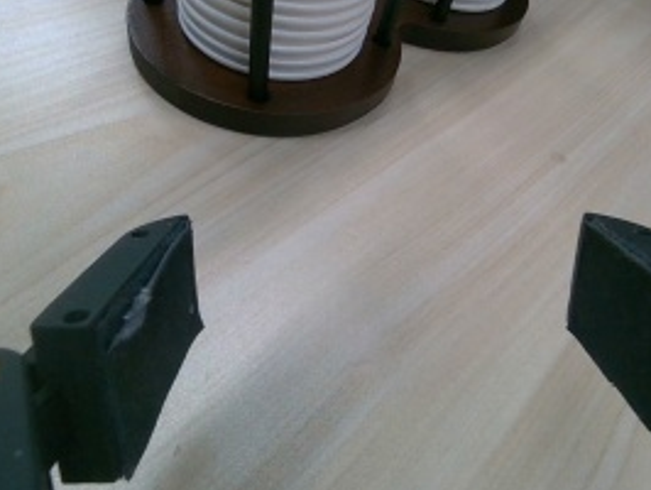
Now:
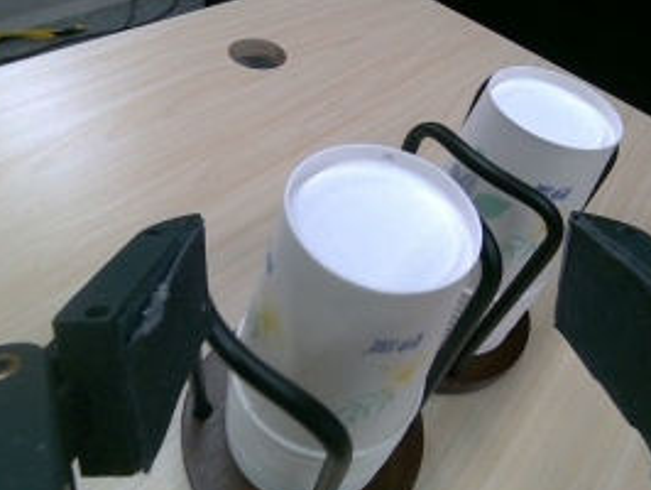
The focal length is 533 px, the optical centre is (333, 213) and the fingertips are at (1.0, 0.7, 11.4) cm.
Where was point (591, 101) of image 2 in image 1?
out of view
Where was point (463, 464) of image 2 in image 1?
[443, 99]
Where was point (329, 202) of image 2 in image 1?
out of view
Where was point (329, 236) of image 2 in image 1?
out of view
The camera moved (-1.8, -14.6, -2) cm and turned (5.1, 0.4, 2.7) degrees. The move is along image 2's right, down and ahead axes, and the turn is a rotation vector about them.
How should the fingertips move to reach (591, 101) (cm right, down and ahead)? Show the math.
Same point in image 1: out of view, so can't triangulate
Estimated depth ≈ 21.2 cm
Right of the camera = (x − centre x) × depth / focal length = (591 − 333) × 21.2 / 533 = 10.3 cm
Down from the camera = (y − centre y) × depth / focal length = (101 − 213) × 21.2 / 533 = -4.5 cm
Offset = (right, down, depth) − fingertips = (10.3, -4.5, 21.2) − (1.0, 0.7, 11.4) = (9.3, -5.2, 9.8) cm
If I closed now, would that point be between the fingertips? no
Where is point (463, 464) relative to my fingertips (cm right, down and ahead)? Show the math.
Same point in image 1: (443, 99)
Lens distortion: small
Without the rotation = (443, 99) rotated by (-5.1, -0.4, -2.7) degrees = (433, 143)
Parallax in y = 143 − 464 = -321 px
Pixels from centre = 143 − 213 = -70 px
Depth = (focal length × move down − pixels from centre × move ahead) / parallax = (533 × (-14.6) − (-70) × (-2)) / (-321) = (-7781.8 − 140) / (-321) = -7921.8 / (-321) = 24.7 cm
Right of the camera = (x − centre x) × depth / focal length = (463 − 333) × 24.7 / 533 = 6.0 cm
Down from the camera = (y − centre y) × depth / focal length = (464 − 213) × 24.7 / 533 = 11.6 cm
Offset = (right, down, depth) − fingertips = (6.0, 11.6, 24.7) − (1.0, 0.7, 11.4) = (5.0, 10.9, 13.3) cm
If I closed now, would that point be between the fingertips? no
